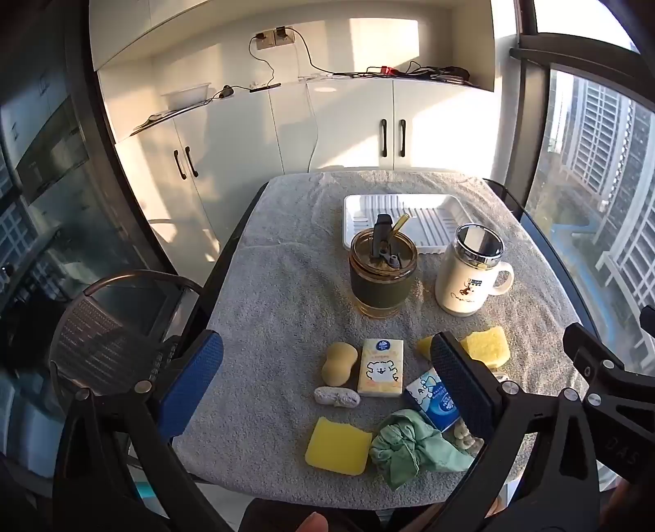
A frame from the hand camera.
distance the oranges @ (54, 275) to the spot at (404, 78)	Not in the image.
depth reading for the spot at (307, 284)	16.8 inches.
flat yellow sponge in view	Y.
